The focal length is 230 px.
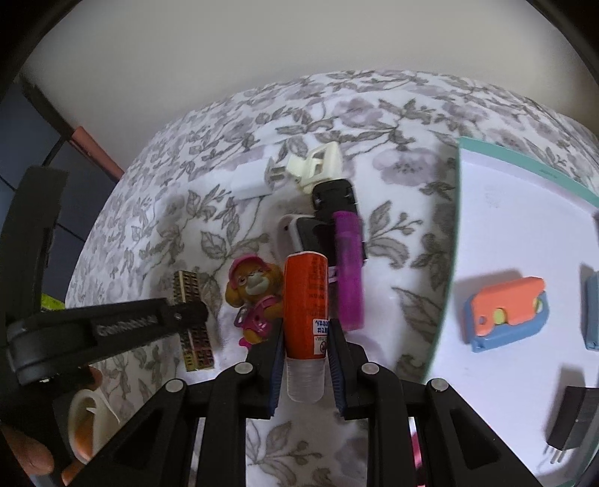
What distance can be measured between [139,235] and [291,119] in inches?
12.00

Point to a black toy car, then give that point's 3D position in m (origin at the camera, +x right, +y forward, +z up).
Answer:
(333, 197), at (0.023, 0.168, 0.050)

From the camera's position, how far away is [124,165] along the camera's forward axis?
3.414 ft

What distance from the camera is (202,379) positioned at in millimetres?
175

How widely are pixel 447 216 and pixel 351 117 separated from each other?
18.1cm

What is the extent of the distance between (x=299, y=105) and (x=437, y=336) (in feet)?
1.226

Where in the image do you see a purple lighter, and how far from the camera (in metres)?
(349, 270), 0.150 metres

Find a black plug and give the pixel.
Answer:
[573, 423]

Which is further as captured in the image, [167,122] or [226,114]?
[167,122]

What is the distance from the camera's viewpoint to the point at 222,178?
27.8 centimetres

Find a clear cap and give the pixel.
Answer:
[305,381]

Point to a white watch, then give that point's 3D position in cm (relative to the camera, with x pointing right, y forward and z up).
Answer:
(296, 238), at (-0.5, 14.6, 1.6)

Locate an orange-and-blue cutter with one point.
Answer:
(505,313)

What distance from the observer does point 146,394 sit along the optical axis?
18.6 centimetres

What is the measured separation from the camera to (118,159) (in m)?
0.978

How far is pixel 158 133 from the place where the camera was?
22.81 inches

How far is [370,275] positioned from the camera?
168 mm

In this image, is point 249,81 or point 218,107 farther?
point 218,107

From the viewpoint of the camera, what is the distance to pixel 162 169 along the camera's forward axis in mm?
392

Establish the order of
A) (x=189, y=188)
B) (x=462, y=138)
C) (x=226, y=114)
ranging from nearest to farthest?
(x=462, y=138) < (x=189, y=188) < (x=226, y=114)

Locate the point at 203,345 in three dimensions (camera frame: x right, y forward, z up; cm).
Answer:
(-7.4, 15.2, -6.1)

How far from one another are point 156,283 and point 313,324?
236mm

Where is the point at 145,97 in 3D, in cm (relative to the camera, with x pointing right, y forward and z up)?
(-55.8, 50.3, 58.8)
